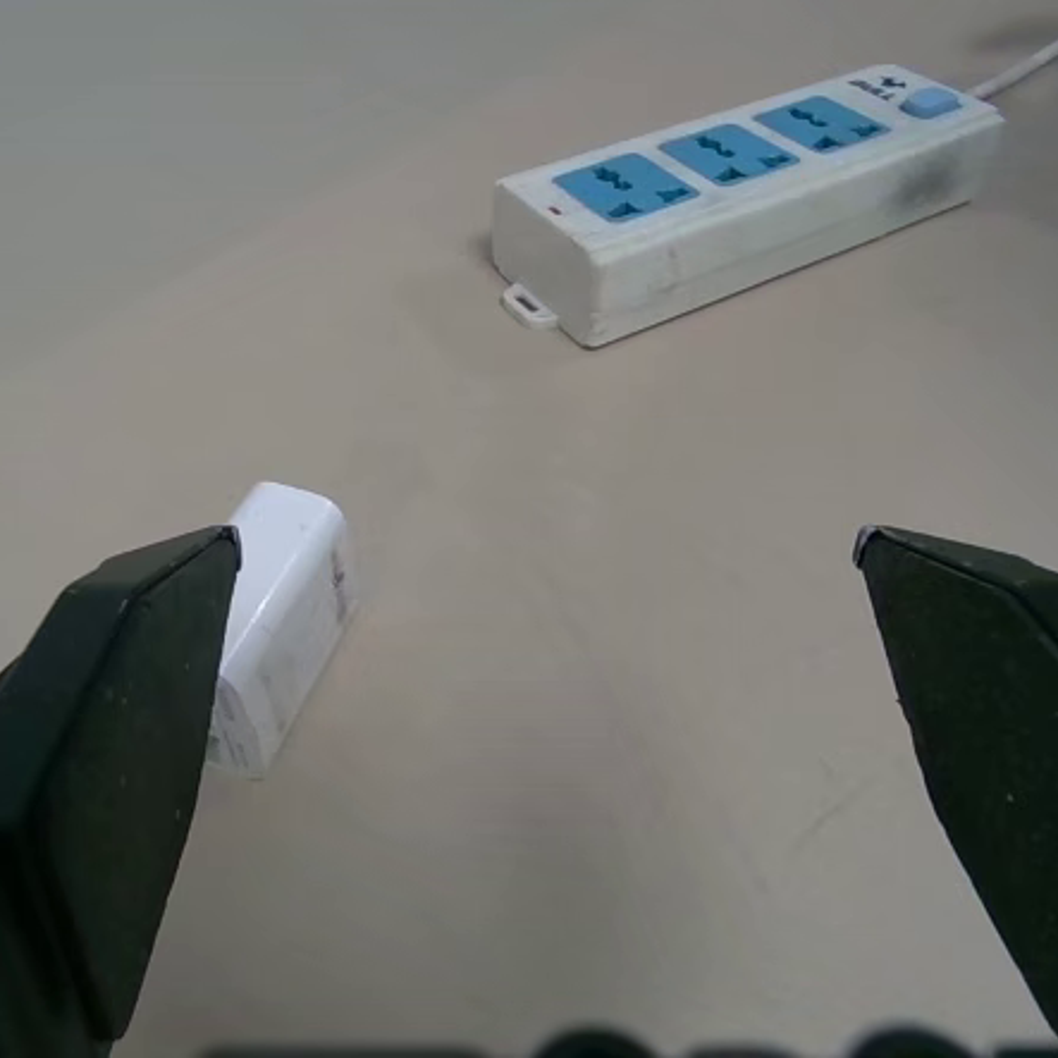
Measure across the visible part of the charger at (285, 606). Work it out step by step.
Real size ≈ 5.4 cm
Opposite edges: (270, 762), (298, 489)
Size in pixels = √((298 − 270)² + (762 − 489)²) = 274 px
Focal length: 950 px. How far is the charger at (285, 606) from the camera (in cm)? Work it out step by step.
Depth = focal length × real size / size in pixels = 950 × 5.4 / 274 = 18.7 cm
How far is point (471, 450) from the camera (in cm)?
24.8
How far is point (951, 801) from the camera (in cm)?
8.5
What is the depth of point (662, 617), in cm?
21.0
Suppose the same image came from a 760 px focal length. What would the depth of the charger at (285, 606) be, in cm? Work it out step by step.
Depth = focal length × real size / size in pixels = 760 × 5.4 / 274 = 15.0 cm
